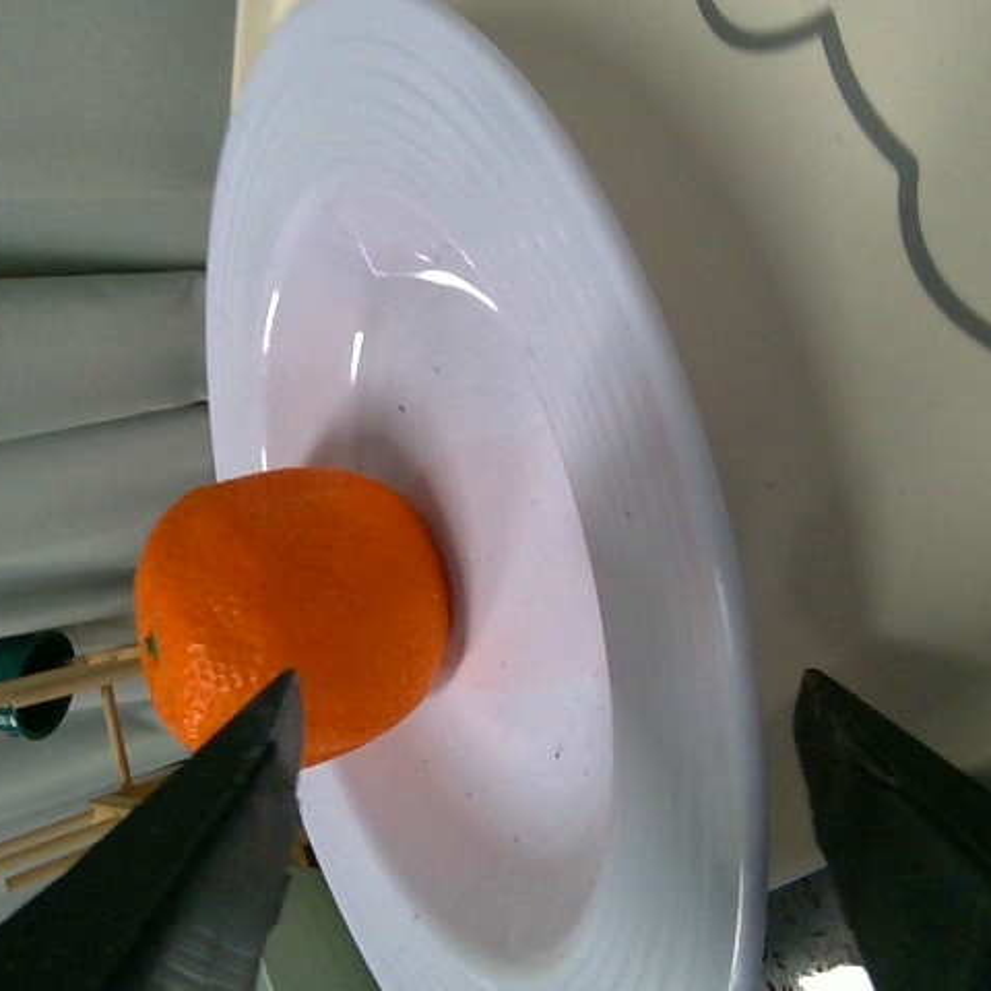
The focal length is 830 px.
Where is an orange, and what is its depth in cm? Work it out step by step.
Position in the image: (306, 568)
Edges: (137, 617), (446, 617)
Size in pixels = 446 - 137 = 309 px
Physical size: about 6.9 cm
Distance = focal length * physical size / size in pixels = 830 * 6.9 / 309 = 18.5 cm
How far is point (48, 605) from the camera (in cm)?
51.9
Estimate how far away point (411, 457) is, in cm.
20.2
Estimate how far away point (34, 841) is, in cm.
50.4
